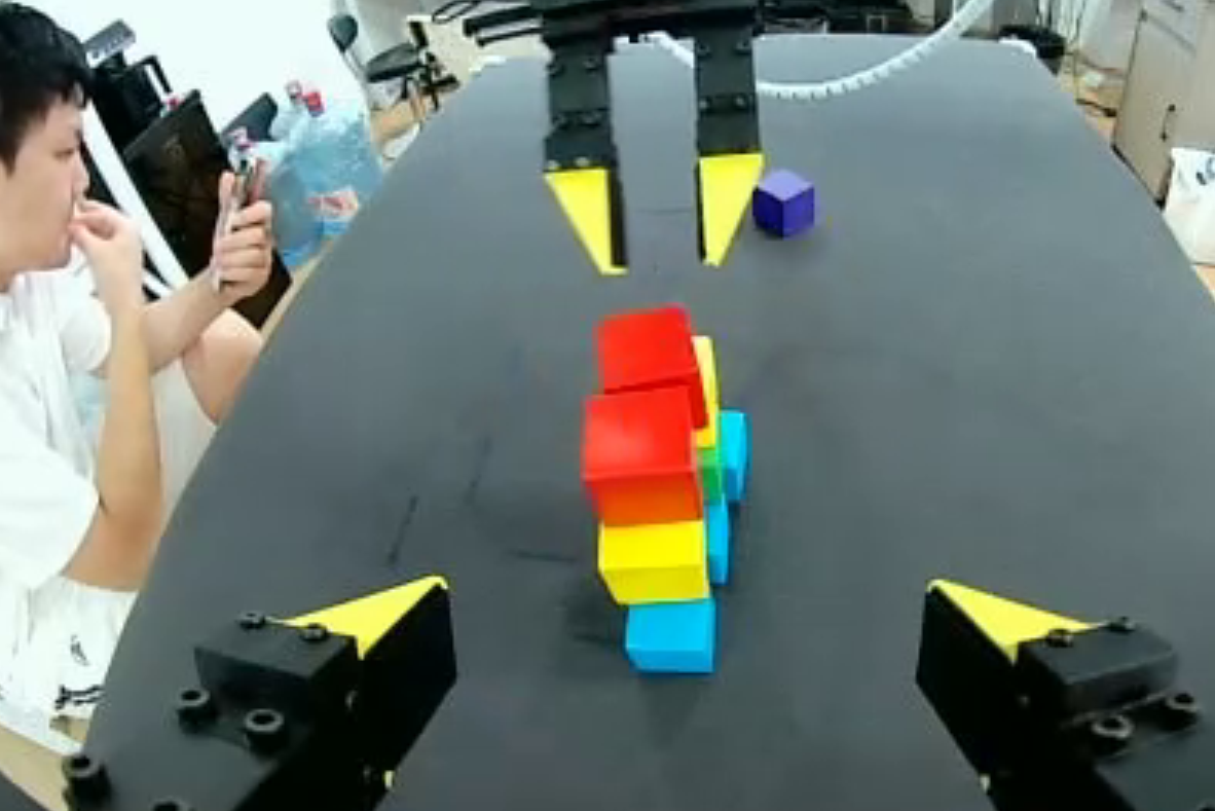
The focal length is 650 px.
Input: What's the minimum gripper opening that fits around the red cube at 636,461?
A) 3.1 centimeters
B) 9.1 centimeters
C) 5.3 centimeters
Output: A
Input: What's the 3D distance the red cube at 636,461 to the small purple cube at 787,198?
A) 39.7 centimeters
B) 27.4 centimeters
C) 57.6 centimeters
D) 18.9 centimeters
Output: B
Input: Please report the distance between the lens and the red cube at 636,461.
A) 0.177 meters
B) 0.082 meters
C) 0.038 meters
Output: A
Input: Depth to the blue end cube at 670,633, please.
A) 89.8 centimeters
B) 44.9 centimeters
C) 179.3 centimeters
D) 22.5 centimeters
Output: D
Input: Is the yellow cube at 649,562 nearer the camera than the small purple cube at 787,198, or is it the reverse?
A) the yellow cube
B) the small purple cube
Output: A
